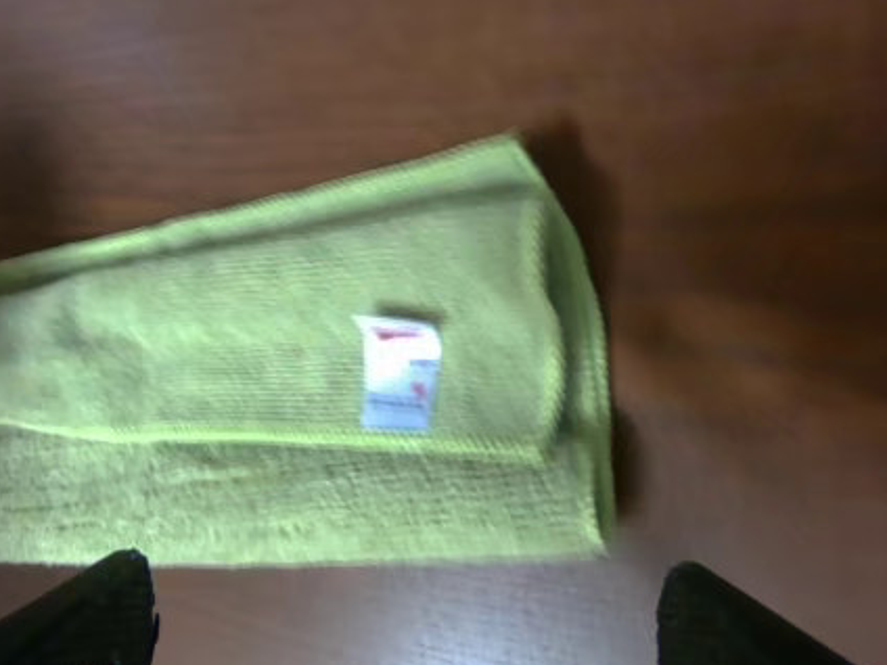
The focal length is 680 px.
Q1. Which side of the photo is the green cloth at (114, 385) on, left or right?
A1. left

Q2. Would a person facing the camera need to reach to their right to get the green cloth at (114, 385)?
A2. yes

